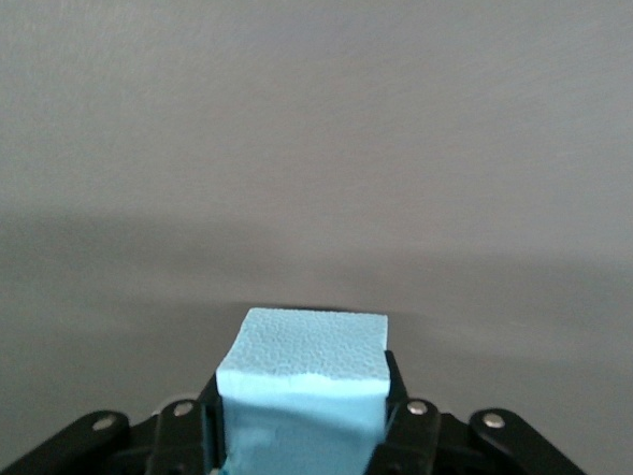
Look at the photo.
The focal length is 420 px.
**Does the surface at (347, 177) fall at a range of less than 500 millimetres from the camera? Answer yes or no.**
Yes.

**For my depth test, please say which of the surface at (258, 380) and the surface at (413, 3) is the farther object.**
The surface at (413, 3).

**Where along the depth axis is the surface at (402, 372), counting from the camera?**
About 215 millimetres.

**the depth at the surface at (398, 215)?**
About 198 millimetres.

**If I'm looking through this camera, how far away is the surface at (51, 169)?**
About 196 millimetres.

